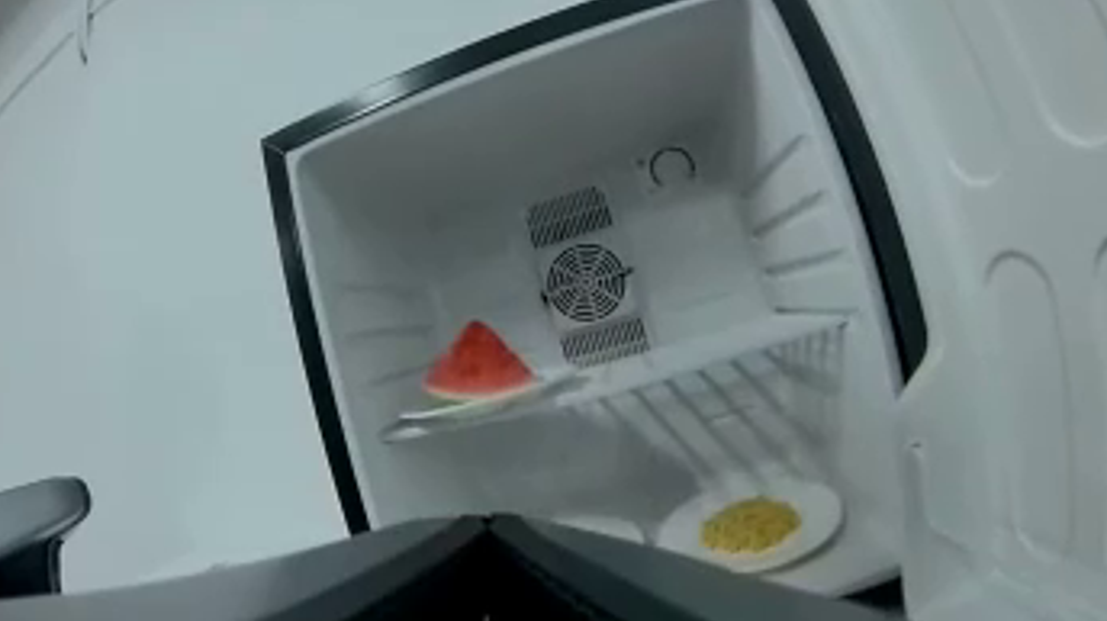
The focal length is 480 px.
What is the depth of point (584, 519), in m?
0.496
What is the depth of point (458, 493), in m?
0.469
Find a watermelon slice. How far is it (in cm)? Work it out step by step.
Pixel: (481, 368)
Edge pixels: (450, 401), (507, 344)
Span in pixels = sqrt((507 - 450)**2 + (401 - 344)**2) = 81 px
True span ~ 6.5 cm
Depth = focal length * true span / span in pixels = 480 * 6.5 / 81 = 38.5 cm
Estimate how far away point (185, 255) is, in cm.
84.7
